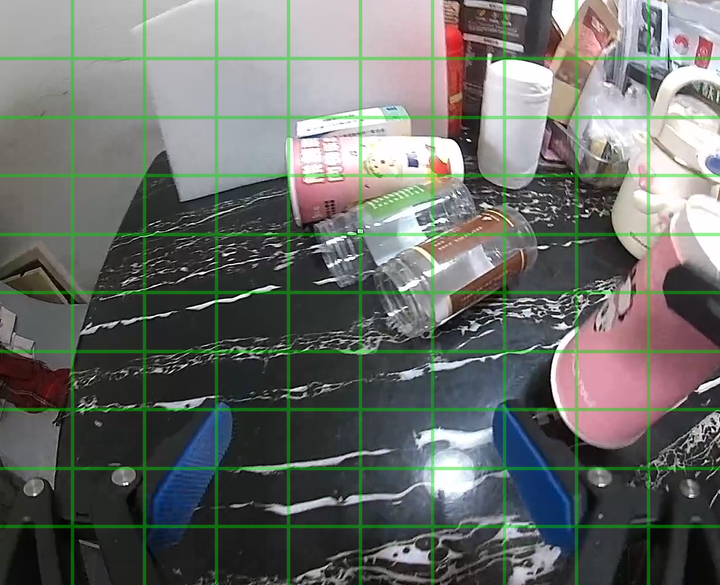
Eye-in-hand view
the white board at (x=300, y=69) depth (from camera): 33.5 cm
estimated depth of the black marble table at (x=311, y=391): 25.3 cm
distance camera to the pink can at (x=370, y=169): 30.8 cm
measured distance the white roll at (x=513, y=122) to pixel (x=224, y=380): 35.8 cm
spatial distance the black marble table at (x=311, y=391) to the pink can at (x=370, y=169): 19.5 cm
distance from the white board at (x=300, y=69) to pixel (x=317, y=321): 27.2 cm
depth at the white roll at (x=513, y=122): 30.9 cm
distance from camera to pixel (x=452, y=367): 25.1 cm
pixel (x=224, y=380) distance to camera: 26.5 cm
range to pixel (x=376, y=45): 31.7 cm
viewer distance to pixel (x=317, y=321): 29.0 cm
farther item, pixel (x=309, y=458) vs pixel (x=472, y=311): pixel (x=472, y=311)
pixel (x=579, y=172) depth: 36.1 cm
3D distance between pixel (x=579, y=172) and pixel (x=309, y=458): 42.2 cm
